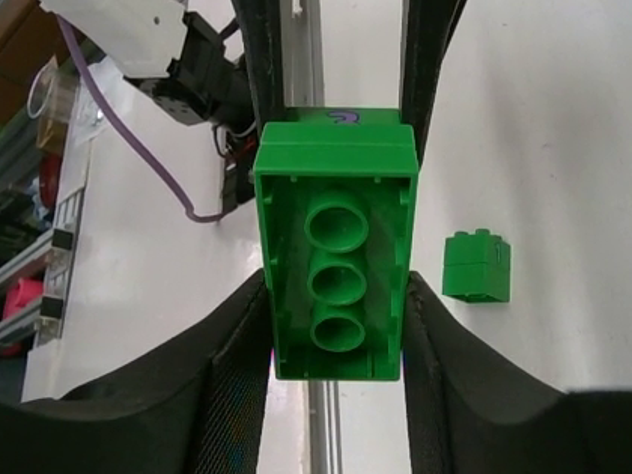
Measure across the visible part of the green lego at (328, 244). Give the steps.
Real size: about 3.1 cm
Edges: (262, 244), (410, 244)
Apparent size = 410 - 262 = 148 px
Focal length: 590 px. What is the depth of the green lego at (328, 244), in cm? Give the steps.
Distance = focal length * real size / apparent size = 590 * 3.1 / 148 = 12.4 cm
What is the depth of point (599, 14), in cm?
39.8
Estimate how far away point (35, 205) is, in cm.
285.3
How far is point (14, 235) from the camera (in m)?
2.228
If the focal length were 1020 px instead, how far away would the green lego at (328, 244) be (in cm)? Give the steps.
Distance = focal length * real size / apparent size = 1020 * 3.1 / 148 = 21.4 cm
